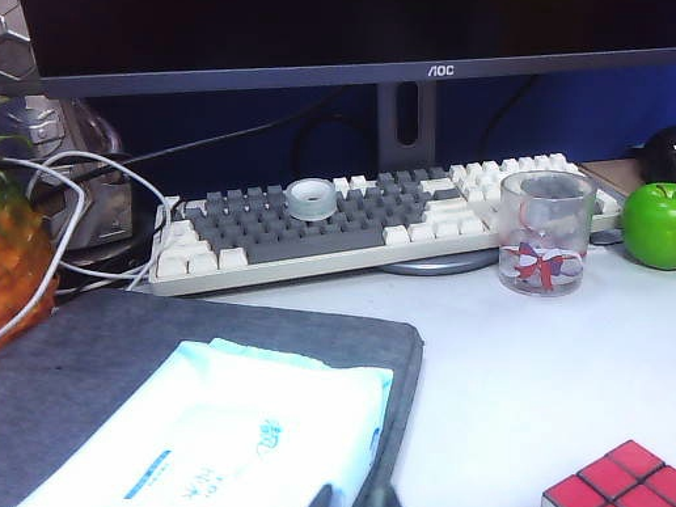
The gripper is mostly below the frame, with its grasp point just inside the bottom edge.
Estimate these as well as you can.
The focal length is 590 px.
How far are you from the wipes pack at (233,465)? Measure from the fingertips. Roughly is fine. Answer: Around 17 cm.
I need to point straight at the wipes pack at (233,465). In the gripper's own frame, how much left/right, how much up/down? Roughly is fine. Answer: Left by 7 cm; down by 11 cm.
